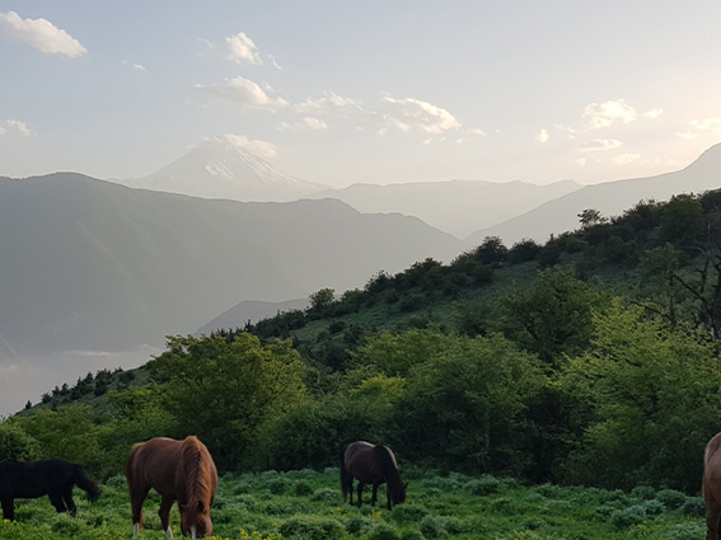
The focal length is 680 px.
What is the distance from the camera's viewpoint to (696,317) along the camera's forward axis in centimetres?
4828

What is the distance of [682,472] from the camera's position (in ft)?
83.6

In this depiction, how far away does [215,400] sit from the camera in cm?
3846

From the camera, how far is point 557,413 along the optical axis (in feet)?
114

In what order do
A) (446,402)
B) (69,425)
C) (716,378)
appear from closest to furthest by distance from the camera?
(716,378) < (446,402) < (69,425)

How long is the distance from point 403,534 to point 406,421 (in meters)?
18.3

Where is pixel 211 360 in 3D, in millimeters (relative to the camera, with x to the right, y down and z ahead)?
(-8766, 5332, 39210)

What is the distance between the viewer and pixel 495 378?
32.9m

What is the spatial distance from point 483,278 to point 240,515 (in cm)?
6474

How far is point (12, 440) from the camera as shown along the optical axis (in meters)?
37.4

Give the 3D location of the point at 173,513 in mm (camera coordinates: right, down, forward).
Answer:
(-5460, 7148, 19089)

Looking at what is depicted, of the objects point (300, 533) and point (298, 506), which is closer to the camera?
point (300, 533)

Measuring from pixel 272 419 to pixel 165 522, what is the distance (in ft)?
72.7

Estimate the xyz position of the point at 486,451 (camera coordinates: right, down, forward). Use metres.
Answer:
(5.75, 8.49, 32.12)

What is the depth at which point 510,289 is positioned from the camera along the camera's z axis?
235ft

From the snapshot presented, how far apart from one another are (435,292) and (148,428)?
156ft

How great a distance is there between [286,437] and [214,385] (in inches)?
221

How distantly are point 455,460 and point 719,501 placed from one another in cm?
2095

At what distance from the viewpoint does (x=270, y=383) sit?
130 ft

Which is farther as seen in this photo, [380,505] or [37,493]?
[380,505]

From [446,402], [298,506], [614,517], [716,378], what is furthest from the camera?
[446,402]

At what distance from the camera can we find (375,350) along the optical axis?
48.3 meters

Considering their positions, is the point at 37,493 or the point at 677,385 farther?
the point at 677,385
